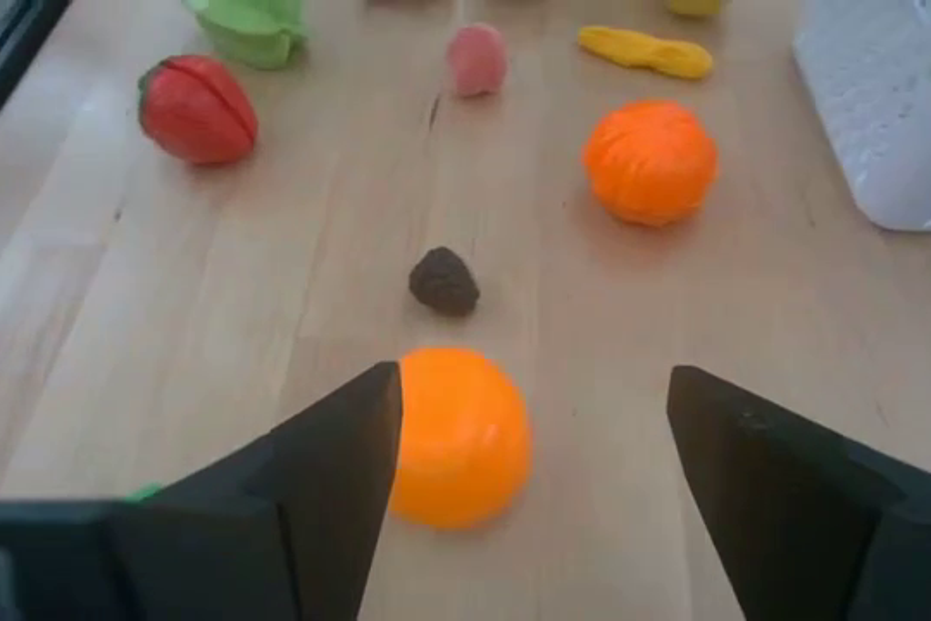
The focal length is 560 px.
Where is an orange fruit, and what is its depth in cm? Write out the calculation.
Position in the image: (457, 437)
Edges: (457, 528), (470, 351)
Apparent size = √((470 - 457)² + (528 - 351)²) = 177 px
Physical size ≈ 5.0 cm
Distance = focal length × physical size / apparent size = 560 × 5.0 / 177 = 15.8 cm
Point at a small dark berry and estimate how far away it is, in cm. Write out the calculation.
Position in the image: (443, 282)
Edges: (421, 260), (472, 312)
Apparent size = √((472 - 421)² + (312 - 260)²) = 73 px
Physical size ≈ 2.7 cm
Distance = focal length × physical size / apparent size = 560 × 2.7 / 73 = 20.7 cm
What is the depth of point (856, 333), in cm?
20.9
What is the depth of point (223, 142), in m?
0.249
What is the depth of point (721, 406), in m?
0.088
